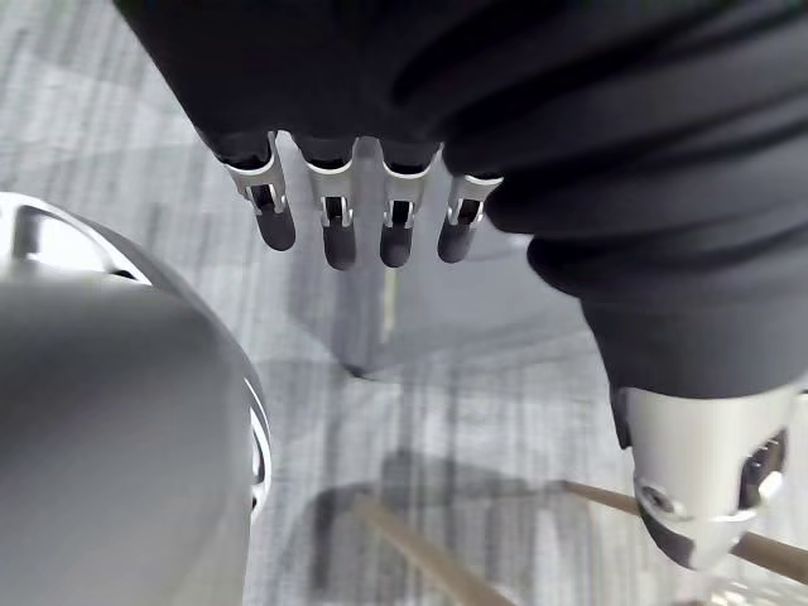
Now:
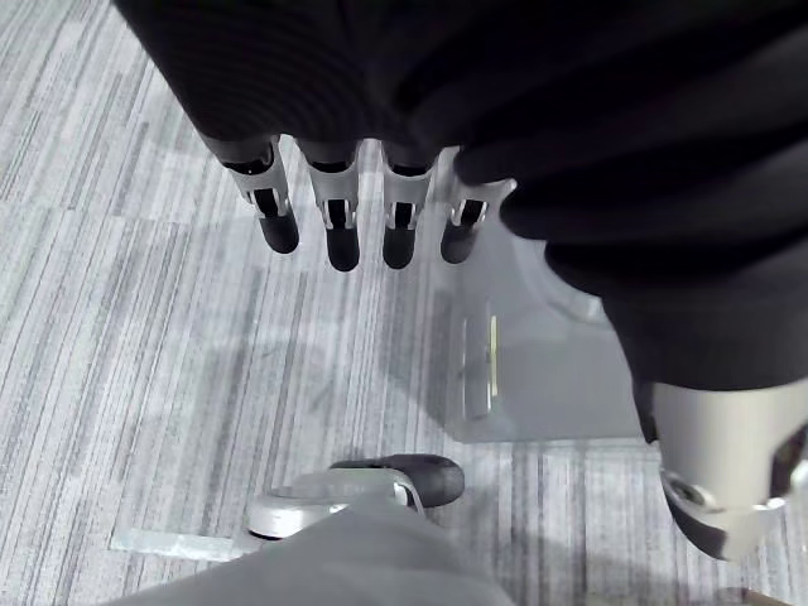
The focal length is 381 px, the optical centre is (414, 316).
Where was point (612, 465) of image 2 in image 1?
[477, 392]
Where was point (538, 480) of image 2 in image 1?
[421, 406]
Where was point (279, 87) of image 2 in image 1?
on the gripper
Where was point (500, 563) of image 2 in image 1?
[389, 474]
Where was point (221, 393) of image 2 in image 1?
hidden
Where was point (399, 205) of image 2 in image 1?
on the gripper
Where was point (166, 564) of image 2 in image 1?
hidden
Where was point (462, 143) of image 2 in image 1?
on the gripper
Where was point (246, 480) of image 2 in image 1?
hidden
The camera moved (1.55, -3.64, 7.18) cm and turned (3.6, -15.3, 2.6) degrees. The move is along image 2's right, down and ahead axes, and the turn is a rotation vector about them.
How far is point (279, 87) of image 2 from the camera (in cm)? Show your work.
Same point in image 1: it moves with the camera, so can't triangulate
Depth by eye ≈ 7.2 cm
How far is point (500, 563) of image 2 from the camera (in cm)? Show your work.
Same point in image 1: (389, 474)
Lens distortion: small
With the camera's turn undone = (389, 474) rotated by (-3.6, 15.3, -2.6) degrees = (501, 505)
Parallax in y = 505 - 563 = -58 px
Pixels from centre = 505 - 316 = 189 px
Depth = (focal length · move down - pixels from centre · move ahead) / parallax = (381 · (-3.64) - 189 · 7.18) / (-58) = (-1386.84 - 1357.02) / (-58) = -2743.86 / (-58) = 47.3 cm
